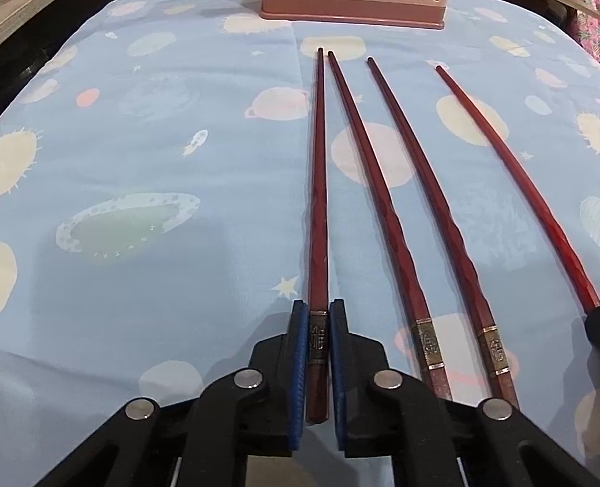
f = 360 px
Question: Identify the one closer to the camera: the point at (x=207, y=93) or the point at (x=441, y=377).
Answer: The point at (x=441, y=377).

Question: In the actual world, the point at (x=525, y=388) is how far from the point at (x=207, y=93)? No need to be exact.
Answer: 232 mm.

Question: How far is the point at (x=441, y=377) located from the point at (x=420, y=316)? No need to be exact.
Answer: 25 mm.

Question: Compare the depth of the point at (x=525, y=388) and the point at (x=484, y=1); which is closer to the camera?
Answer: The point at (x=525, y=388).

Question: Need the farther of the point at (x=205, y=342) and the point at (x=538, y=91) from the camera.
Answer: The point at (x=538, y=91).

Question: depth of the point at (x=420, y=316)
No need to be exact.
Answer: 128 mm.

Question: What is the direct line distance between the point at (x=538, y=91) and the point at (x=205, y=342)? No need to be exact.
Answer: 307 mm.

